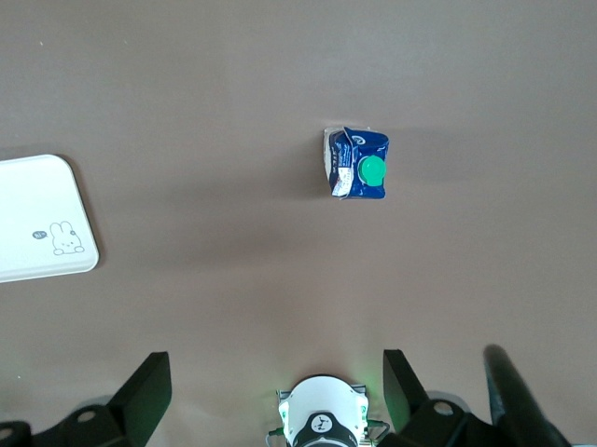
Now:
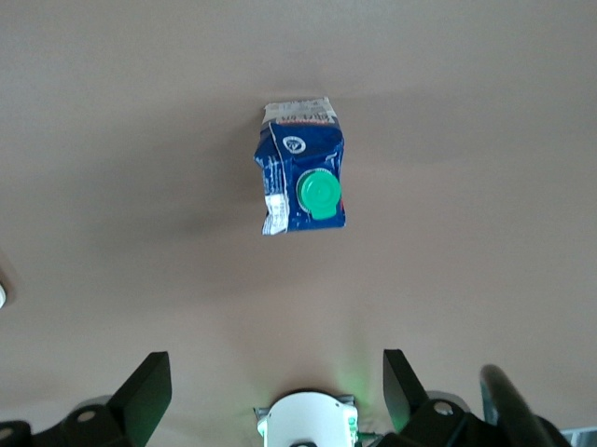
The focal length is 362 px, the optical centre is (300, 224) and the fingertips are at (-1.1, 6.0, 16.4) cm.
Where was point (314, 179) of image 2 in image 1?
[371, 160]
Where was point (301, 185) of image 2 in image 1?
[362, 163]
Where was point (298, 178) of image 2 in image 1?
[360, 159]
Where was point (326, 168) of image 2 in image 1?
[377, 155]
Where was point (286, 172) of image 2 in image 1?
[354, 154]
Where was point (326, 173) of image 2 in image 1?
[377, 158]
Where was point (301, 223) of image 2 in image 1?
[358, 189]
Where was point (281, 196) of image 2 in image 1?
[348, 168]
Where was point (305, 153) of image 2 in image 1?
[365, 144]
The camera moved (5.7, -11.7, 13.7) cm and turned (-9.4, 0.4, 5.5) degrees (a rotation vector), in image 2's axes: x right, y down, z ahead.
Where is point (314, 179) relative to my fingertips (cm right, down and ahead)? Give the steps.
In image 1: (371, 160)
Lens distortion: small
Corrected for the turn = (371, 160) rotated by (9.4, -0.4, -5.5) degrees = (362, 90)
Parallax in y = 90 - 179 = -89 px
Pixels from centre = 90 - 224 = -134 px
Depth = (focal length * move down - pixels from centre * move ahead) / parallax = (362 * (-11.7) - (-134) * 13.7) / (-89) = (-4235.4 - (-1835.8)) / (-89) = -2399.6 / (-89) = 27.0 cm
Right of the camera = (x - centre x) * depth / focal length = (314 - 300) * 27.0 / 362 = 1.0 cm
Down from the camera = (y - centre y) * depth / focal length = (179 - 224) * 27.0 / 362 = -3.4 cm
Offset = (right, down, depth) - fingertips = (1.0, -3.4, 27.0) - (-1.1, 6.0, 16.4) = (2.1, -9.4, 10.6) cm
Is that point where the fingertips would close? no
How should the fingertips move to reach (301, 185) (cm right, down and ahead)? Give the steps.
In image 1: (362, 163)
Lens distortion: small
Corrected for the turn = (362, 163) rotated by (9.4, -0.4, -5.5) degrees = (353, 94)
Parallax in y = 94 - 185 = -91 px
Pixels from centre = 94 - 224 = -130 px
Depth = (focal length * move down - pixels from centre * move ahead) / parallax = (362 * (-11.7) - (-130) * 13.7) / (-91) = (-4235.4 - (-1781)) / (-91) = -2454.4 / (-91) = 27.0 cm
Right of the camera = (x - centre x) * depth / focal length = (301 - 300) * 27.0 / 362 = 0.1 cm
Down from the camera = (y - centre y) * depth / focal length = (185 - 224) * 27.0 / 362 = -2.9 cm
Offset = (right, down, depth) - fingertips = (0.1, -2.9, 27.0) - (-1.1, 6.0, 16.4) = (1.2, -8.9, 10.6) cm
Is that point where the fingertips would close? no
